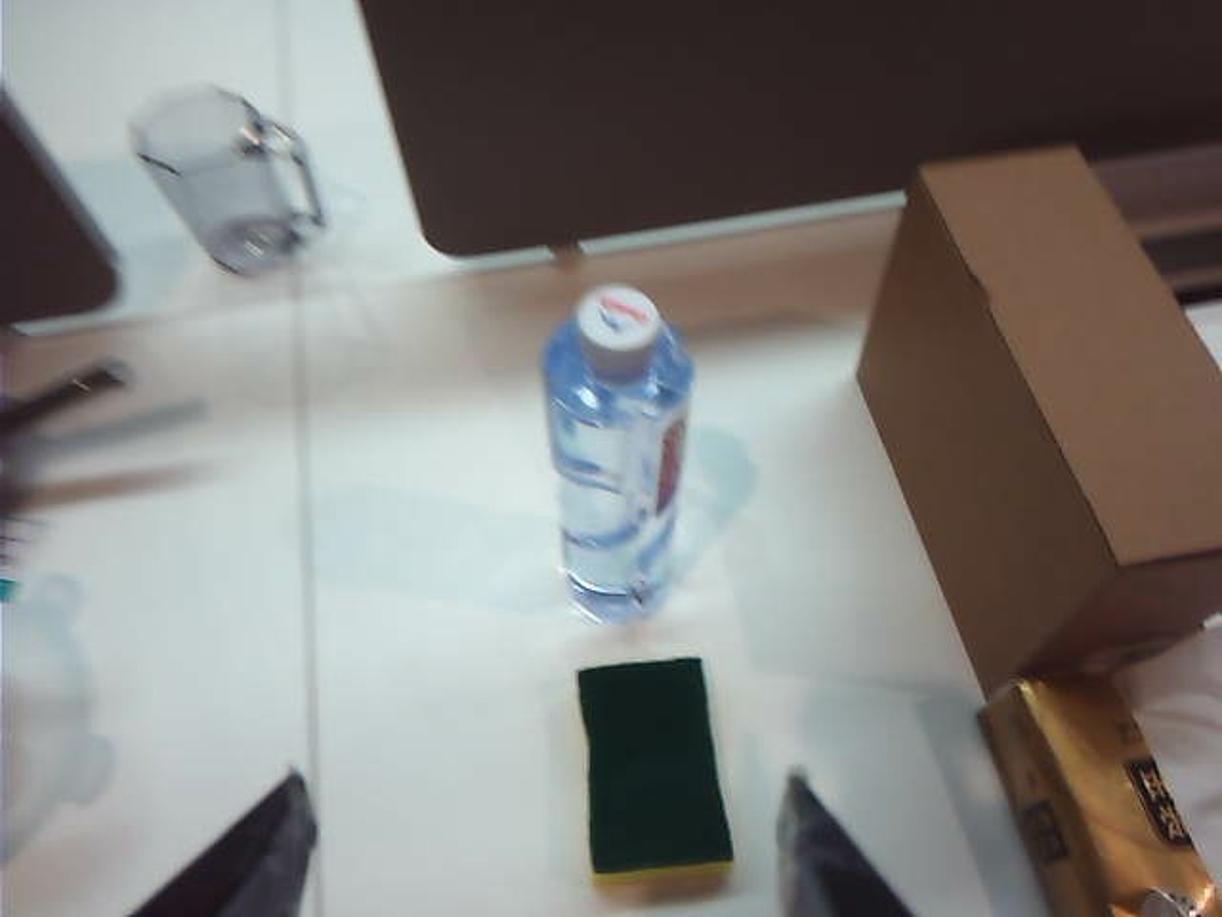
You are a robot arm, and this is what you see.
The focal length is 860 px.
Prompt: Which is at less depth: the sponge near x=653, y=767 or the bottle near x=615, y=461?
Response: bottle

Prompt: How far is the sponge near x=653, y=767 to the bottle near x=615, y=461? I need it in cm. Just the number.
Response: 18

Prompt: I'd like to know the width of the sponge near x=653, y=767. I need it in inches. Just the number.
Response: 3

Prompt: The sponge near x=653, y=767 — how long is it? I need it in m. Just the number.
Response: 0.10

